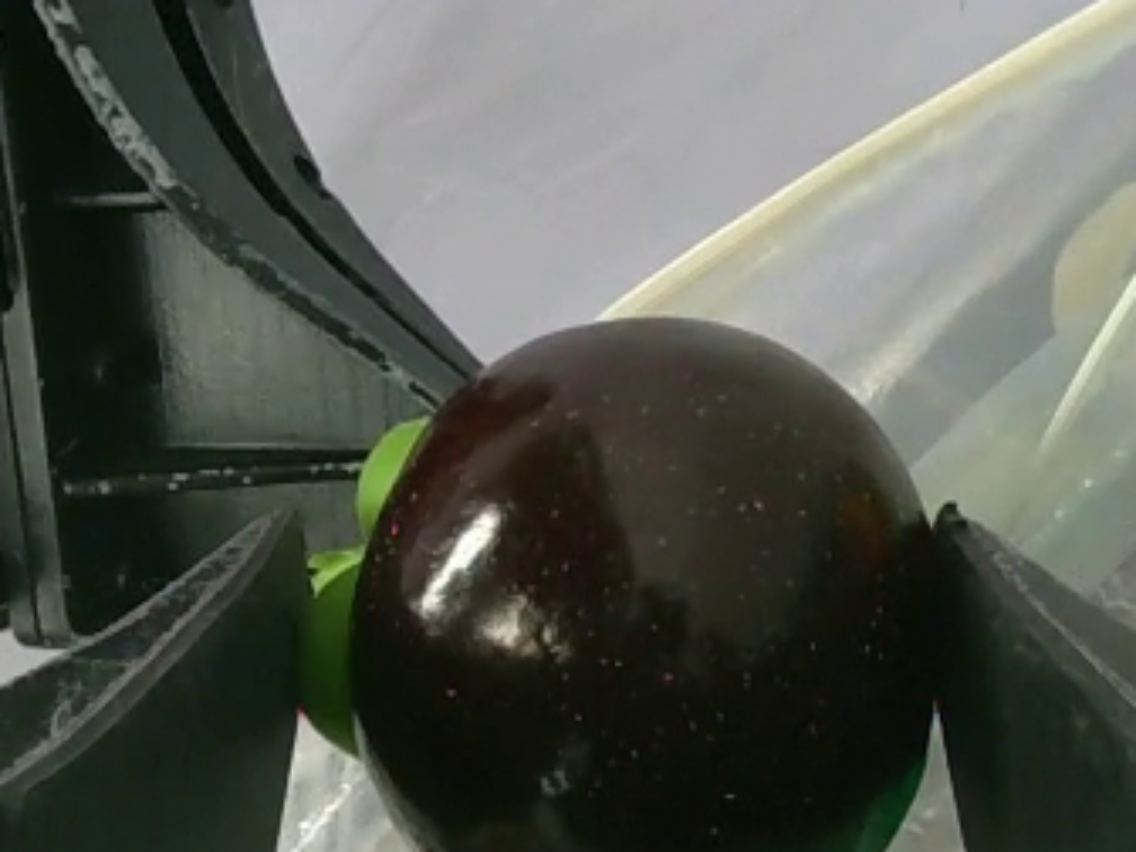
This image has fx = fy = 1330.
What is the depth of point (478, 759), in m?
0.118
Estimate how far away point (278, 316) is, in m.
0.181
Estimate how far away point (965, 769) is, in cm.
12.2
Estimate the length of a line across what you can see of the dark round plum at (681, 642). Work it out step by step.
Real span ≈ 5.6 cm
Opposite edges: (356, 642), (928, 642)
Span in the image = 928 - 356 = 572 px
